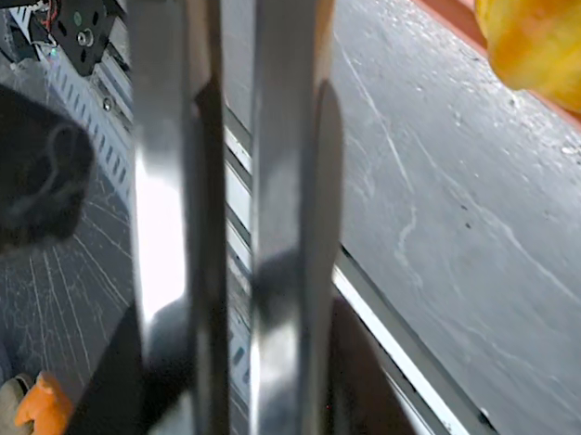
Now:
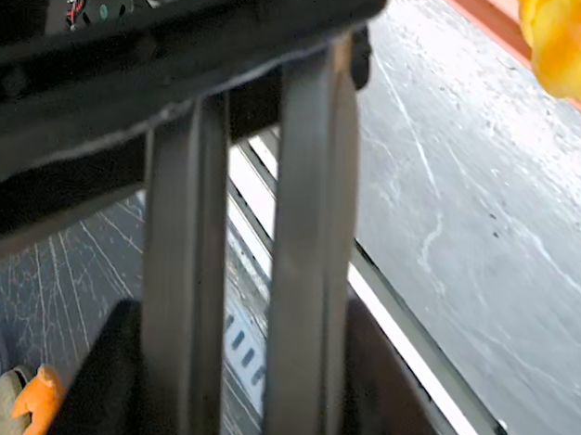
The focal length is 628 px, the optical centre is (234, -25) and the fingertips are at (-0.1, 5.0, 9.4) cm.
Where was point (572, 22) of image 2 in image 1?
[522, 17]
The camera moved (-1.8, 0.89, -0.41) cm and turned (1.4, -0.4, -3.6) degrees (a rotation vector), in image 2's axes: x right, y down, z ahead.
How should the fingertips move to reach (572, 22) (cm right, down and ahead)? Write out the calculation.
Match in image 1: (522, 17)
Lens distortion: small
Corrected for the turn = (522, 17) rotated by (-1.4, 0.4, 3.6) degrees = (524, 51)
Disparity in x = 524 - 572 = -48 px
Pixels from centre = 524 - 234 = 290 px
Depth = (focal length · move right - pixels from centre · move ahead) / disparity = (628 · (-1.8) - 290 · (-0.41)) / (-48) = (-1130.4 - (-118.9)) / (-48) = -1011.5 / (-48) = 21.1 cm
Right of the camera = (x - centre x) · depth / focal length = (572 - 234) · 21.1 / 628 = 11.4 cm
Down from the camera = (y - centre y) · depth / focal length = (22 - (-25)) · 21.1 / 628 = 1.6 cm
From the fingertips = (right, down, depth) - fingertips = (11.4, 1.6, 21.1) - (-0.1, 5.0, 9.4) = (11.5, -3.4, 11.7) cm
Between the fingers? no
